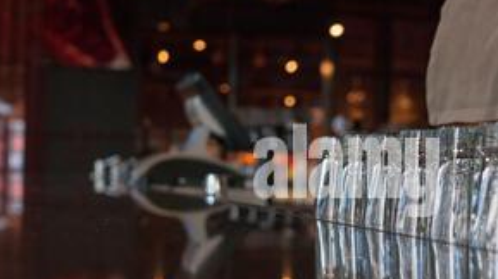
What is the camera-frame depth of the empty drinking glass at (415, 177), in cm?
105.4
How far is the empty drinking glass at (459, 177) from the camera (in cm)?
98.3
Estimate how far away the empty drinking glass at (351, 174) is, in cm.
122.6
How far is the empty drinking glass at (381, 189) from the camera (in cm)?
114.2
